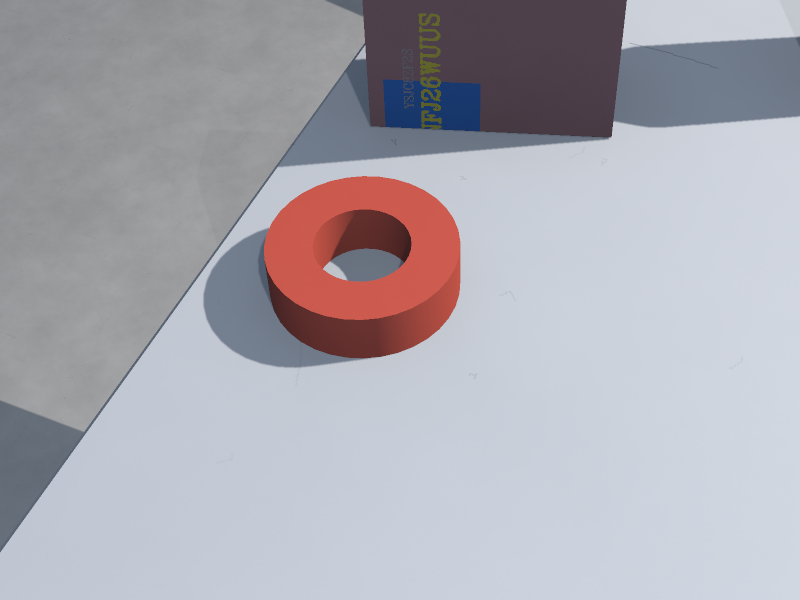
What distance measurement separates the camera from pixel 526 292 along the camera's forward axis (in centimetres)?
45.8

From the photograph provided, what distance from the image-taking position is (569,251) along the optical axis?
1.541 ft

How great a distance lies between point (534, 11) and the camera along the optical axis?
0.466m

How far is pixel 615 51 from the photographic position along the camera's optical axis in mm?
475

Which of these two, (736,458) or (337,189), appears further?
(337,189)

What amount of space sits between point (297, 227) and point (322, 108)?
8.2 cm

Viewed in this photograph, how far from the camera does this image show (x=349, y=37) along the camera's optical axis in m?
1.977

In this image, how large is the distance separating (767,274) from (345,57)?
1538mm

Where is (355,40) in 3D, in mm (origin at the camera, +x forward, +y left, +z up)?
(1972, 63, 368)

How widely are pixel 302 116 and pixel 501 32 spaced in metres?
1.415

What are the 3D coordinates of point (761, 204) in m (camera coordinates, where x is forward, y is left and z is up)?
(0.481, -0.125, 0.033)

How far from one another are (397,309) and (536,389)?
5.0 cm

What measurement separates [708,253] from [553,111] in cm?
7.8

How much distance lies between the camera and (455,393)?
43.2 centimetres

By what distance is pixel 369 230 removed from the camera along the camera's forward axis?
0.466 metres

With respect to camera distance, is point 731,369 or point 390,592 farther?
point 731,369

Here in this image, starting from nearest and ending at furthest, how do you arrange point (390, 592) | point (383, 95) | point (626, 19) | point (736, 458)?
point (390, 592) → point (736, 458) → point (383, 95) → point (626, 19)

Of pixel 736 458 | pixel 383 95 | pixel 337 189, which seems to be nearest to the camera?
pixel 736 458

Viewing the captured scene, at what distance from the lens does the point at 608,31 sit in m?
0.469

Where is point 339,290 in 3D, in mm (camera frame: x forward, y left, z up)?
(436, 19, 3)

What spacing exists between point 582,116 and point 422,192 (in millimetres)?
74

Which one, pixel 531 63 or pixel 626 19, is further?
pixel 626 19

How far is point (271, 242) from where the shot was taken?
17.74 inches
